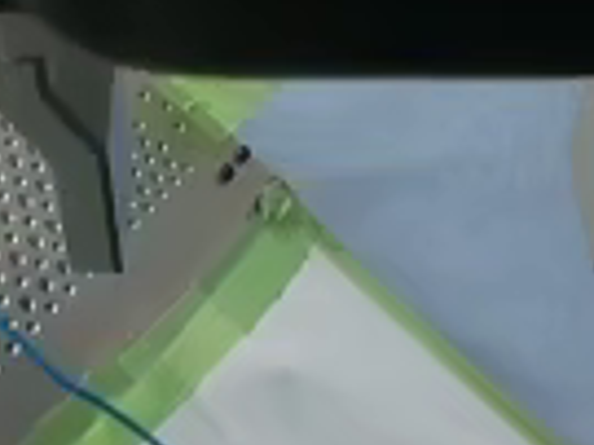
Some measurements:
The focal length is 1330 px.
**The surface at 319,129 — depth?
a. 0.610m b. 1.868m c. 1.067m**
c. 1.067m

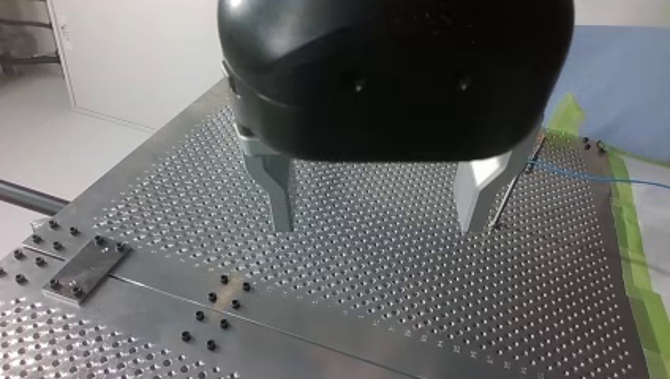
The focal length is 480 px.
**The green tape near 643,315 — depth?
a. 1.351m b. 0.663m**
b. 0.663m

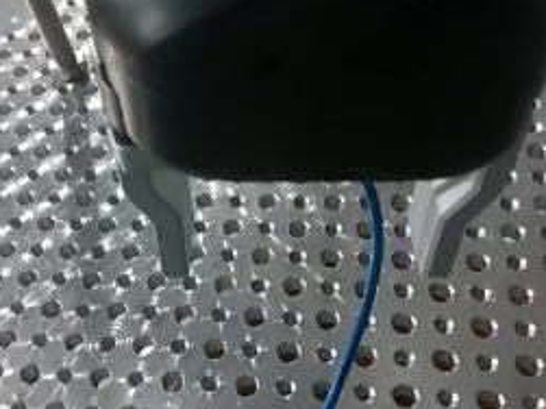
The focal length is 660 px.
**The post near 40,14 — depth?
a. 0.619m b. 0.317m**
b. 0.317m

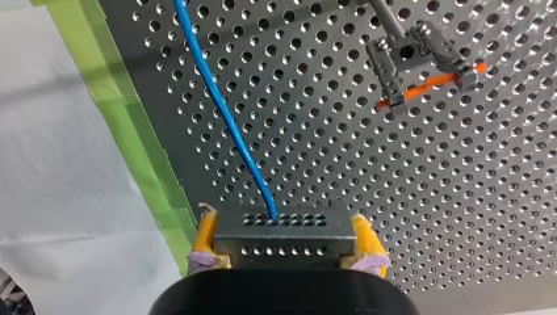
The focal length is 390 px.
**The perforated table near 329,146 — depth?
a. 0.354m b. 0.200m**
a. 0.354m

